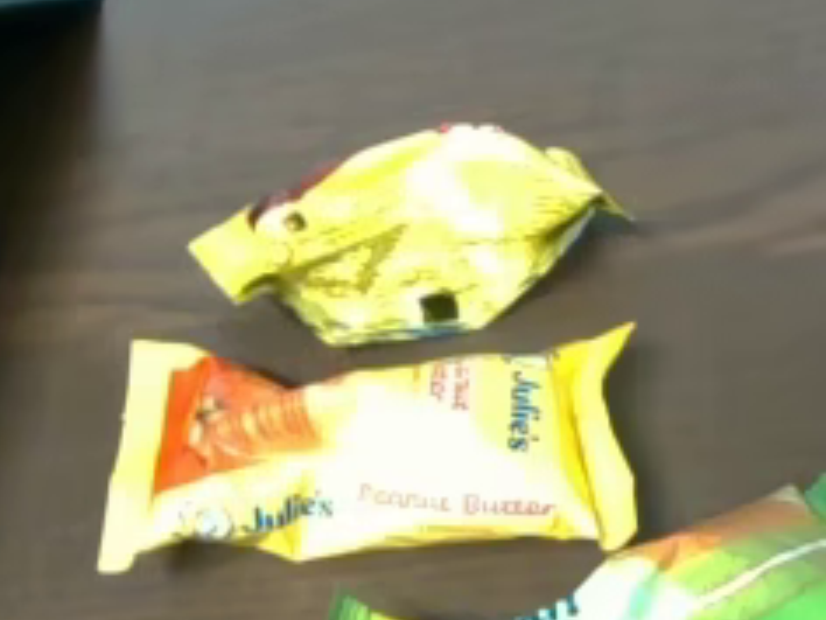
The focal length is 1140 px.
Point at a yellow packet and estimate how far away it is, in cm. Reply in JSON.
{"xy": [439, 450], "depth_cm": 25.2}
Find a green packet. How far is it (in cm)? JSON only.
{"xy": [743, 618], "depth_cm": 20.9}
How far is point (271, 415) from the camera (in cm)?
26.1
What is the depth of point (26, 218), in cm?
36.3
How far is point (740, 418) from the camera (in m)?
0.265
